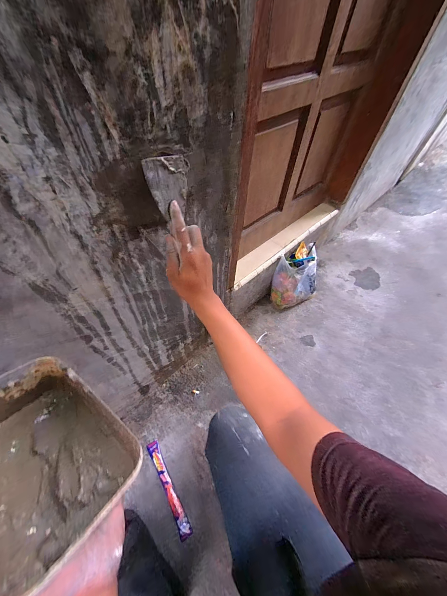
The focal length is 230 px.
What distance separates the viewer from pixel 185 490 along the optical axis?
0.738 metres

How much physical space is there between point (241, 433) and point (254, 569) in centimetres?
21.7

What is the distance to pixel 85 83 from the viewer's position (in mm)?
239

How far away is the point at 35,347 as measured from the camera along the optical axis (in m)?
0.399

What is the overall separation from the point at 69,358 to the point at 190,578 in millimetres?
711

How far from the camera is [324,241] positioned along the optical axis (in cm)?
136.8

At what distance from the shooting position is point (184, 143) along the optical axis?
355 mm

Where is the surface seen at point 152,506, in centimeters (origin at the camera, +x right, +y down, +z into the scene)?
(-22.5, 65.6, 70.9)

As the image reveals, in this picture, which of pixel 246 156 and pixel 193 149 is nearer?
pixel 193 149

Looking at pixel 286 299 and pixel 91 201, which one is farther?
pixel 286 299

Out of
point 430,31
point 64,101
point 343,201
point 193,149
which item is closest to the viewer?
point 64,101

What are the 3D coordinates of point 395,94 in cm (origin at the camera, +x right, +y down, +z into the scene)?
(65.7, -77.5, 85.9)

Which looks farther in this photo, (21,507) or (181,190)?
(181,190)

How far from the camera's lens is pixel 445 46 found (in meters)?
0.899

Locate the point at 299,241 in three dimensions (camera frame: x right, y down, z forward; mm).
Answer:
(366, -271, 1083)

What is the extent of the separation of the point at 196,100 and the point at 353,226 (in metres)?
1.626

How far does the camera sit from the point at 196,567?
25.14 inches

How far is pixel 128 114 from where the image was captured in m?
0.282

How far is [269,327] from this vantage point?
43.55 inches

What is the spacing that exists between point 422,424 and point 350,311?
0.531 metres

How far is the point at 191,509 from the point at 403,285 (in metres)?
1.495

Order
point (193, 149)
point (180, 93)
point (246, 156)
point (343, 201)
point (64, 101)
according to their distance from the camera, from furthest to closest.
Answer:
point (343, 201) → point (246, 156) → point (193, 149) → point (180, 93) → point (64, 101)

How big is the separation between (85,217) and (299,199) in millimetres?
955
